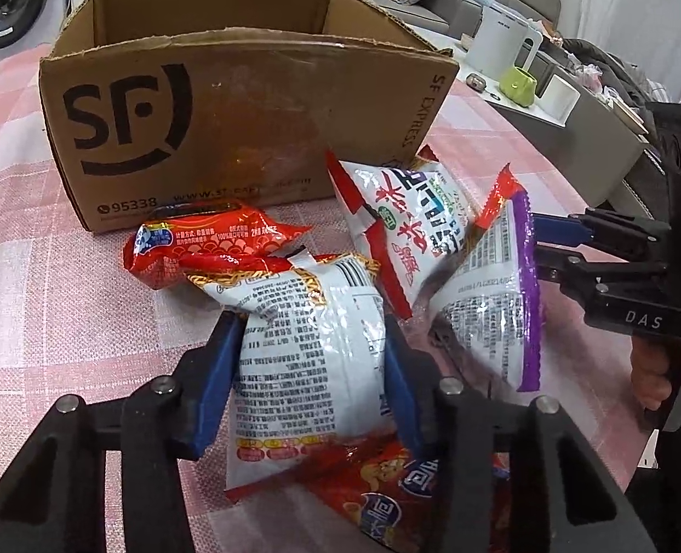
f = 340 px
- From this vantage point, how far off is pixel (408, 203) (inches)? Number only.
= 6.0
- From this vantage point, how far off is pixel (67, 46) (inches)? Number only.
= 3.8
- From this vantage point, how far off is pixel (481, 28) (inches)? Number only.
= 29.8
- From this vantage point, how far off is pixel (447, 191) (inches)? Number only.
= 6.3
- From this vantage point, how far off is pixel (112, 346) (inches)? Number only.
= 4.9
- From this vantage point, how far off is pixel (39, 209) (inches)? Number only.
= 5.7
